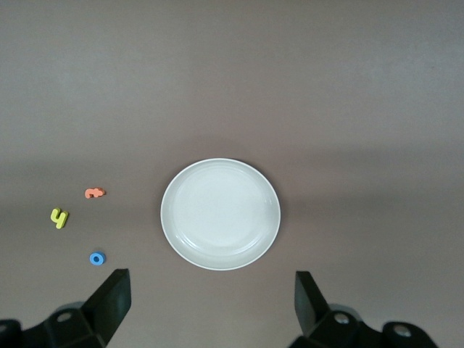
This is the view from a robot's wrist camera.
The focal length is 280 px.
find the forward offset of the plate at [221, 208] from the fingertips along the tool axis about 31.8 centimetres
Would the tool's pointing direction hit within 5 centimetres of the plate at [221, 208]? yes
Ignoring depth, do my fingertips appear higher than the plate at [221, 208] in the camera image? no
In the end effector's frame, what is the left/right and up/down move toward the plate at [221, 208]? left 0.7 centimetres / down 3.4 centimetres
